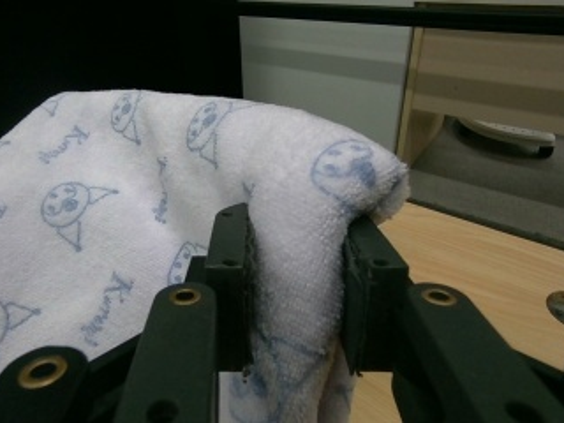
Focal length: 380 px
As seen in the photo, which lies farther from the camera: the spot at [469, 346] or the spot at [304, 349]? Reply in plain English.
Of the spot at [469, 346] and the spot at [304, 349], the more remote from the camera is the spot at [304, 349].

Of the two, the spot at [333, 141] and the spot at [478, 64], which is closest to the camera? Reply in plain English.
Looking at the spot at [333, 141] and the spot at [478, 64], what sits nearer the lens is the spot at [333, 141].

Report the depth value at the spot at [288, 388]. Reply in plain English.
The depth at the spot at [288, 388] is 3.4 inches.

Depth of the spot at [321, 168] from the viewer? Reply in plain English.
From the viewpoint of this photo, the spot at [321, 168] is 3.6 inches away.

